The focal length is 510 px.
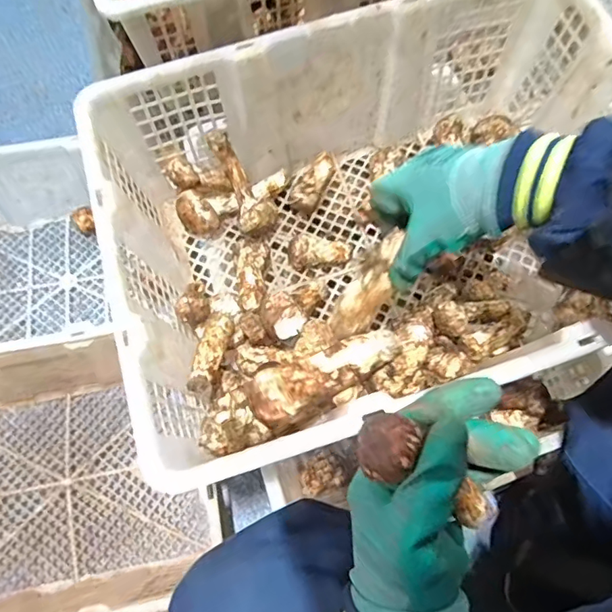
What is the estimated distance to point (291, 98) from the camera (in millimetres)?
508

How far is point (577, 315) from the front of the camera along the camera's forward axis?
482 millimetres

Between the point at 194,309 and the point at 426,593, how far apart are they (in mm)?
315

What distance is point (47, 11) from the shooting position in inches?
41.45

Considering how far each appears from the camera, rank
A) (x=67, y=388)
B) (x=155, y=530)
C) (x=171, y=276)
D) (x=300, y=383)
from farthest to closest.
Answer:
(x=67, y=388)
(x=155, y=530)
(x=171, y=276)
(x=300, y=383)

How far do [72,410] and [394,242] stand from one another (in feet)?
2.079

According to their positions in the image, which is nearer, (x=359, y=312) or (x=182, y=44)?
(x=359, y=312)

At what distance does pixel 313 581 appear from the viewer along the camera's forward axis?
33.8cm

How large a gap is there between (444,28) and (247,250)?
29.6 cm

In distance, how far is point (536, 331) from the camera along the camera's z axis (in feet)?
1.692

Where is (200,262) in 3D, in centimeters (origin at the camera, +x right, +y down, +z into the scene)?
(-11.6, -4.8, 55.4)

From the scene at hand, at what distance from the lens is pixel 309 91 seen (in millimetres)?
509

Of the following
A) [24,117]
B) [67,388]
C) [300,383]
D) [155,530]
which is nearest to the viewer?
[300,383]

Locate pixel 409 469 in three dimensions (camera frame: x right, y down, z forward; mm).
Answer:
(53, 85, 263)

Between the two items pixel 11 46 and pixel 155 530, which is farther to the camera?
pixel 11 46

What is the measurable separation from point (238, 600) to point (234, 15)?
527mm

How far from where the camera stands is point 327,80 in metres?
0.503

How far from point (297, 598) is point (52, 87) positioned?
1059mm

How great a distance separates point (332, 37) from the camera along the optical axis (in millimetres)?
468

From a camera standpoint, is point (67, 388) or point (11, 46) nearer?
point (67, 388)

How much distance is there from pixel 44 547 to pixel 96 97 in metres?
0.653

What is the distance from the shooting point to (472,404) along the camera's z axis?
29.0 centimetres

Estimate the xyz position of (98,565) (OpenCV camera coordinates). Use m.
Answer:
(-0.304, 0.381, 0.739)
